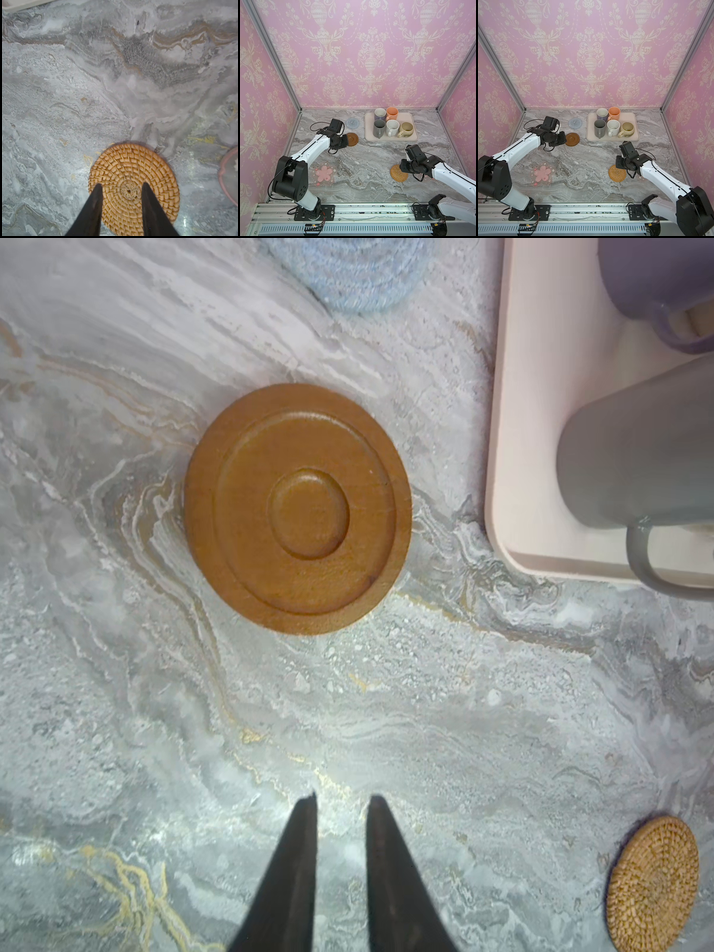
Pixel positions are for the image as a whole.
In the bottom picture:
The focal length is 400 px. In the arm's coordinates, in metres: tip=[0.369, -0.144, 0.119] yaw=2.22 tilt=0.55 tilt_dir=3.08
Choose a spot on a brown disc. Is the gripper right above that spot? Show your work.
Brown disc: at (297, 508)
Spot straight below the gripper: (255, 688)
Error right in the image: about 0.020 m
Error up in the image: about 0.080 m
Image right, in the arm's axes = (cos(yaw), sin(yaw)) = (cos(2.22), sin(2.22)) = (-0.605, 0.797)
Image up, in the arm's axes = (-sin(yaw), cos(yaw)) = (-0.797, -0.605)
Move = error right * image right + error up * image up = 0.020 * (-0.605, 0.797) + 0.080 * (-0.797, -0.605) = (-0.076, -0.032) m
Target = tip + move = (0.369, -0.144) + (-0.076, -0.032) = (0.293, -0.176) m
Distance to move = sqrt((-0.076)^2 + (-0.032)^2) = 0.082 m
Lined up (within 0.02 m)? 0.082 >= 0.02, so no
